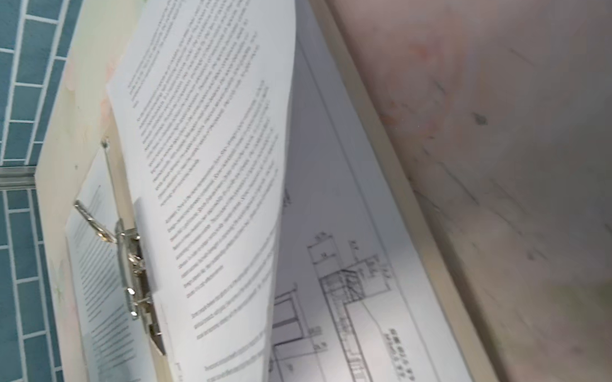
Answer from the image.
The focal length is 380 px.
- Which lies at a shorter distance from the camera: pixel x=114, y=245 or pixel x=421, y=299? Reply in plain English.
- pixel x=421, y=299
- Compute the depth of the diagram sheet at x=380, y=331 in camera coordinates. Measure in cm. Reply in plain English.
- About 14.6 centimetres from the camera.
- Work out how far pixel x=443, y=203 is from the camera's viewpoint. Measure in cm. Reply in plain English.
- It's 12.9 centimetres away.
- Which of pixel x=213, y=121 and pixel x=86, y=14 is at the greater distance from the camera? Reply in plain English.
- Pixel x=86, y=14 sits farther back.
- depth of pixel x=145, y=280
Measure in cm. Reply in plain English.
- Around 27.5 centimetres.
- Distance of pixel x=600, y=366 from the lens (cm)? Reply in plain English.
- Depth: 10.5 centimetres.
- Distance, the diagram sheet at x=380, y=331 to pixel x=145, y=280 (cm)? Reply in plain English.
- Straight line: 19.9 centimetres.
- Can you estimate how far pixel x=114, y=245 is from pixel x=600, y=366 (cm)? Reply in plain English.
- 35.1 centimetres
